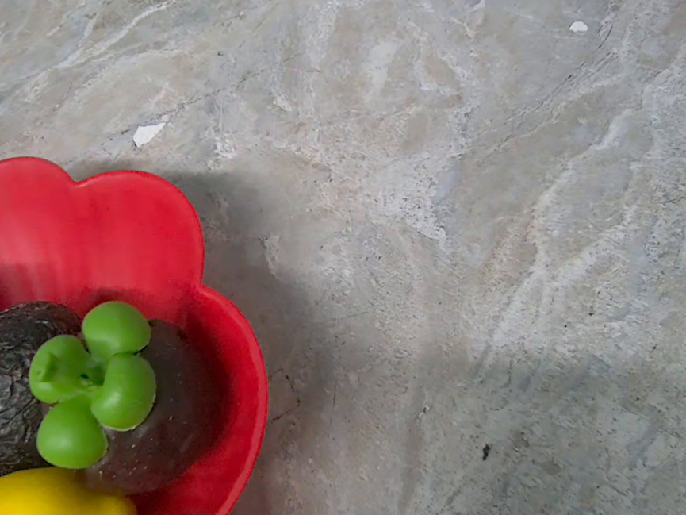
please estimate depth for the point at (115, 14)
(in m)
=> Approximately 0.384 meters.
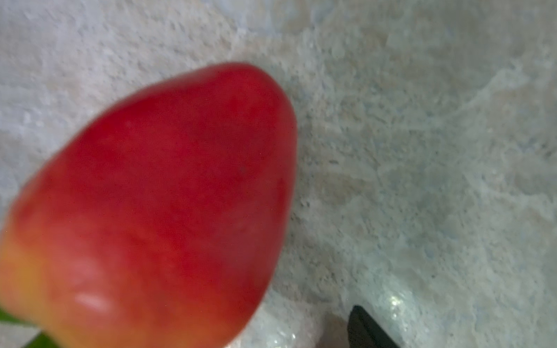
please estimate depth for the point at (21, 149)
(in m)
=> Approximately 0.077 meters.
